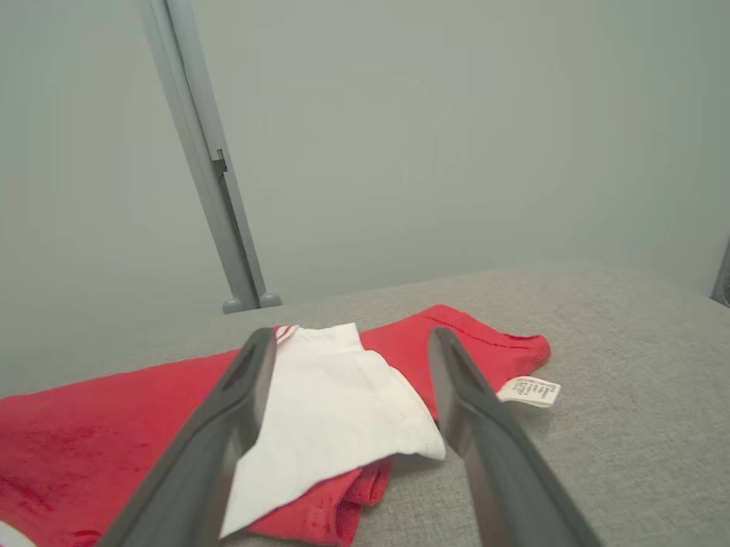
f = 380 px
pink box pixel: no pink box in view
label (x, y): (530, 390)
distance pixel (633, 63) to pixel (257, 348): 76 cm
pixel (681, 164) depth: 68 cm
